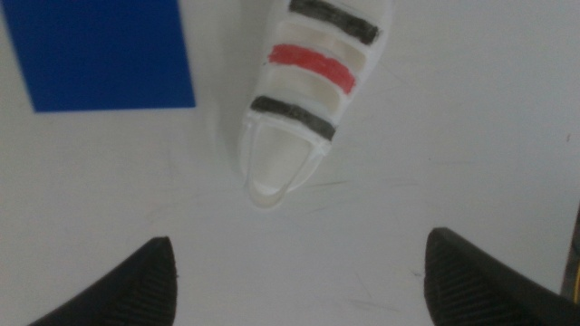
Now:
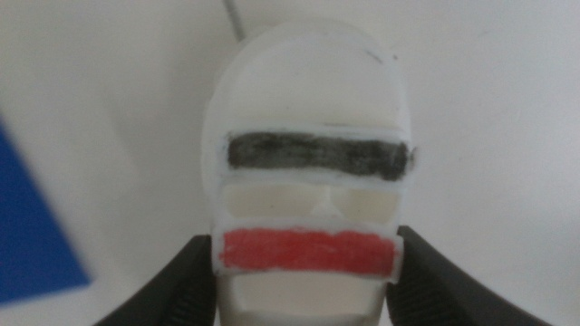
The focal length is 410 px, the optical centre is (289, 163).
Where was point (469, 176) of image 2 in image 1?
[443, 85]
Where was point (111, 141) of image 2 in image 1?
[231, 18]
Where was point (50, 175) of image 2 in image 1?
[192, 31]
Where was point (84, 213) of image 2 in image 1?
[205, 59]
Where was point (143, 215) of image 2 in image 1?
[238, 68]
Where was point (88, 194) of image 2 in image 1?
[210, 48]
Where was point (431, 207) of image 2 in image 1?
[415, 102]
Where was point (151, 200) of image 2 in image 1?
[245, 60]
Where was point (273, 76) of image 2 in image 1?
out of view
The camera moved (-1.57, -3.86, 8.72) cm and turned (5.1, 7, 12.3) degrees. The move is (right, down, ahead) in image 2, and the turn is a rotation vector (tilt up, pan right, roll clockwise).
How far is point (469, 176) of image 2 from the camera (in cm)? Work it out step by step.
Match in image 1: (443, 85)
Lens distortion: small
Without the rotation = (443, 85) rotated by (-5.1, -7, -12.3) degrees = (371, 100)
Shift in x = 371 - 469 = -98 px
Pixels from centre = 371 - 289 = 82 px
Depth = (focal length · move right - pixels from centre · move ahead) / shift = (410 · (-1.57) - 82 · 8.72) / (-98) = (-643.7 - 715.04) / (-98) = -1358.74 / (-98) = 13.9 cm
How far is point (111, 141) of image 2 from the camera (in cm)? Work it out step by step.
Match in image 1: (231, 18)
Lens distortion: small
Without the rotation = (231, 18) rotated by (-5.1, -7, -12.3) degrees = (155, 75)
Shift in y = 75 - 141 = -66 px
Pixels from centre = 75 - 163 = -88 px
Depth = (focal length · move down - pixels from centre · move ahead) / shift = (410 · (-3.86) - (-88) · 8.72) / (-66) = (-1582.6 - (-767.36)) / (-66) = -815.24 / (-66) = 12.4 cm
